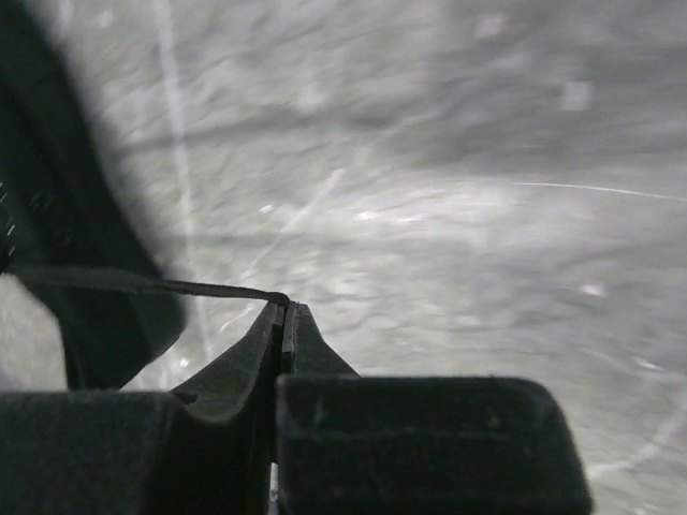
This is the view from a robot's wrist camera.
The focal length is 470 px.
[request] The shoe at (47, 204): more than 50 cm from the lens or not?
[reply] No.
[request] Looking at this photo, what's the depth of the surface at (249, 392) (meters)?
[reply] 0.077 m.
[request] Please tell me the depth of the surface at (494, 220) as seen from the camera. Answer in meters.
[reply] 0.169 m.
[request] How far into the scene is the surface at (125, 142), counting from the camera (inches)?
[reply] 9.1 in.
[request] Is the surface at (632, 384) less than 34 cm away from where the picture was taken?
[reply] Yes.
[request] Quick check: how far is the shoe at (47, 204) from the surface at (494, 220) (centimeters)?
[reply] 21.8 cm.
